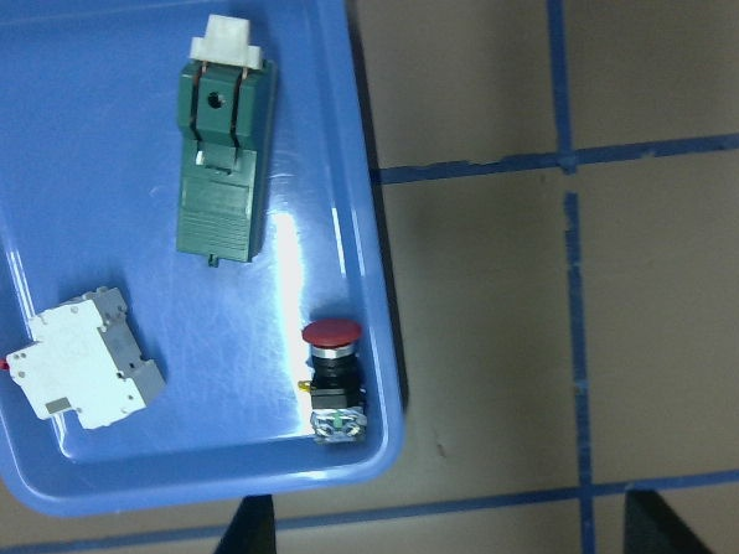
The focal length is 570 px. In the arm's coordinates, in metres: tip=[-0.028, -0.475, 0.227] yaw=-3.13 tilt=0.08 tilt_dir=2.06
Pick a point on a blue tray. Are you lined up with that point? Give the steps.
Blue tray: at (92, 141)
Spot straight below the gripper: (407, 321)
Offset right in the picture ≈ -0.192 m
Offset up in the picture ≈ 0.122 m
Picture right, in the arm's axes = (cos(yaw), sin(yaw)) = (cos(-3.13), sin(-3.13)) = (-1.000, -0.012)
Picture up, in the arm's axes = (-sin(yaw), cos(yaw)) = (0.012, -1.000)
Move = offset right * picture right + offset up * picture up = -0.192 * (-1.000, -0.012) + 0.122 * (0.012, -1.000) = (0.193, -0.120) m
Goal = tip + move = (-0.028, -0.475) + (0.193, -0.120) = (0.165, -0.595) m
Distance to move = sqrt(0.193^2 + (-0.120)^2) = 0.227 m
Lined up (within 0.02 m)? 0.227 >= 0.02, so no
